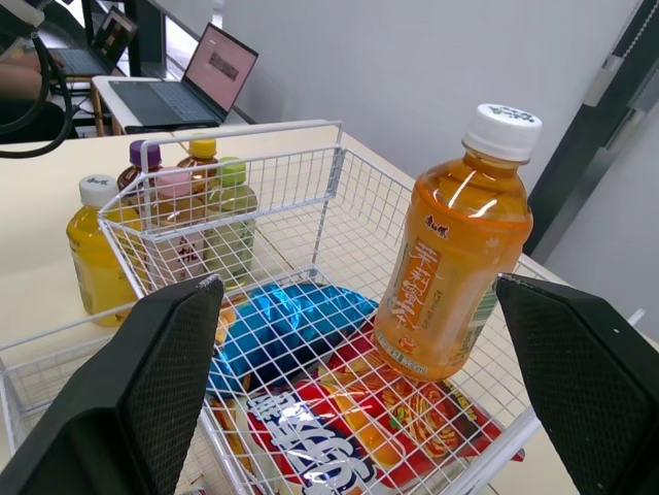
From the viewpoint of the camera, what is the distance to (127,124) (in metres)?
1.094

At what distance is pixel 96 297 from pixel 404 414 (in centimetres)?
31.1

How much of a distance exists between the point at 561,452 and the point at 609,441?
0.015m

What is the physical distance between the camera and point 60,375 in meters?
0.369

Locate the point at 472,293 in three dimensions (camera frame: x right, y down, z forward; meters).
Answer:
(0.070, 0.024, 0.202)

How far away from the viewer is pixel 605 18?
646 mm

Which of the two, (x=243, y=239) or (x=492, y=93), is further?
(x=492, y=93)

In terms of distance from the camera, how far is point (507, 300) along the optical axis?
0.100 m

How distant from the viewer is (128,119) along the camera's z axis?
1.118 m

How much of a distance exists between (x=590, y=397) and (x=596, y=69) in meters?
0.792

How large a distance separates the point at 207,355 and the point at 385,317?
18.7cm

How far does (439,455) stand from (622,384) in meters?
0.313

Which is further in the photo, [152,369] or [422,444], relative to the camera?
[422,444]

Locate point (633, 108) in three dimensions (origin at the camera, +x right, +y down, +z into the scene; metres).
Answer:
(0.497, -0.224, 0.661)

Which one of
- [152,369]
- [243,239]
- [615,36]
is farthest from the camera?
[615,36]

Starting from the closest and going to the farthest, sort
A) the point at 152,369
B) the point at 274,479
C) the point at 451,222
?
the point at 152,369, the point at 451,222, the point at 274,479

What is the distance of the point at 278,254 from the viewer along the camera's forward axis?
0.563 m

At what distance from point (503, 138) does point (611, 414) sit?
0.430ft

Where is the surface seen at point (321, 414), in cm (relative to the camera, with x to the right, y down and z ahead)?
(-0.8, 13.8, 32.9)

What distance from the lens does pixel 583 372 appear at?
6.9 cm

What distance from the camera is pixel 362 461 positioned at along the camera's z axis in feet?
1.002

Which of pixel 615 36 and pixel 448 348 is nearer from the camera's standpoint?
pixel 448 348

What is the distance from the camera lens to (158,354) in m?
0.064
